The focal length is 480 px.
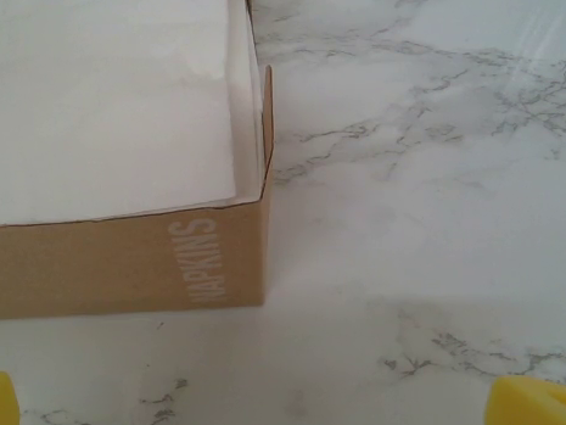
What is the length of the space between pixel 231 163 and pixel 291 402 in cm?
7.5

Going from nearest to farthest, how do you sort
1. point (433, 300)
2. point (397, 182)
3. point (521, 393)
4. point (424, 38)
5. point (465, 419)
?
point (521, 393) < point (465, 419) < point (433, 300) < point (397, 182) < point (424, 38)

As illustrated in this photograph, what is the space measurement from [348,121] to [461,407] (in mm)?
126

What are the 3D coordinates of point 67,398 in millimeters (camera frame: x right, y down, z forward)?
(-67, 58, 144)

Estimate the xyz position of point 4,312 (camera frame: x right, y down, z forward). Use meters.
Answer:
(-0.093, 0.033, 0.153)

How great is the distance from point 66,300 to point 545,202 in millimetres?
182

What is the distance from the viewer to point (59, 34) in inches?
7.27

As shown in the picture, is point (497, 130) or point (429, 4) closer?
point (497, 130)

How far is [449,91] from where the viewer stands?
0.767ft

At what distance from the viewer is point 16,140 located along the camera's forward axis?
0.477 feet

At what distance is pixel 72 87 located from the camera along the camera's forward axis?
164mm

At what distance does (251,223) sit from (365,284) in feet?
0.207

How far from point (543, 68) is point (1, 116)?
244 mm

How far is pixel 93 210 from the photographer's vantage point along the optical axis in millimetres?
127

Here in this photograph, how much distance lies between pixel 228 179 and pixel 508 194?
12.4cm

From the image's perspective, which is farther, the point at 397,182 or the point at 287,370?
the point at 397,182

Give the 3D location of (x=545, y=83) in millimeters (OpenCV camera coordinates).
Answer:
(126, -62, 239)

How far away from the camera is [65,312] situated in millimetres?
156

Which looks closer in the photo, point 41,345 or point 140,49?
point 41,345

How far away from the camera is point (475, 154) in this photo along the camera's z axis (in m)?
0.210

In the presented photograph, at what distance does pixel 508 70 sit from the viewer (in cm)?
24.5

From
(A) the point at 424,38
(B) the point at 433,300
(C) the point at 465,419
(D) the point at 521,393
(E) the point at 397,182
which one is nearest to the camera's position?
(D) the point at 521,393

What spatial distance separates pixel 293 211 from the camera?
190 millimetres
